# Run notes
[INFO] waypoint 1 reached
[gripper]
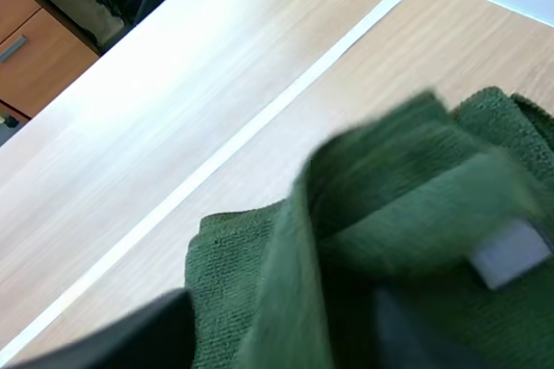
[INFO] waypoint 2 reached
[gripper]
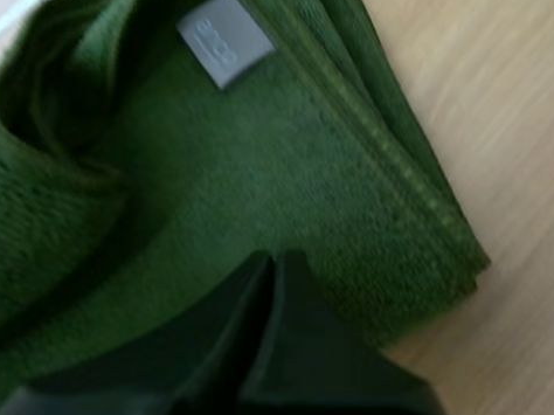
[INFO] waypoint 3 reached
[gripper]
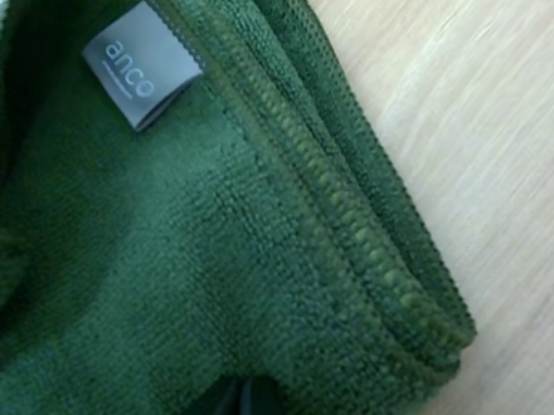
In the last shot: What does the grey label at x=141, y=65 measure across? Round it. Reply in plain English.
Somewhere near 1 inch.

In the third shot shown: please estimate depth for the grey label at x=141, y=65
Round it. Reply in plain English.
5 inches.

